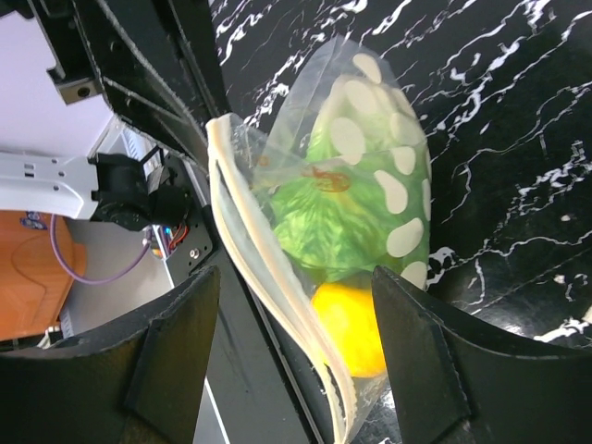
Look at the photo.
Q1. gripper to the pale zip strip at (235, 251): go left or go right?
A1. left

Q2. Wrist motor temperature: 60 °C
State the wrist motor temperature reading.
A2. 60 °C

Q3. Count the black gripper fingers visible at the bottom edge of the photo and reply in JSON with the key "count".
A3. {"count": 2}

Q4. Is the yellow plastic lemon at (350, 324) positioned to the left or right of the gripper in this frame?
A4. right

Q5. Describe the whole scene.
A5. A clear plastic bag with a pale strip along its opening holds something leafy and green and a rounded yellow-orange item, and there are pale oval spots on the bag. It lies on a dark, white-veined surface in front of a black gripper. On the left are parts of robotic equipment, some wiring and an orange-brown object.

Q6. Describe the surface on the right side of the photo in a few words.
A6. Black marble-patterned surface with white veins

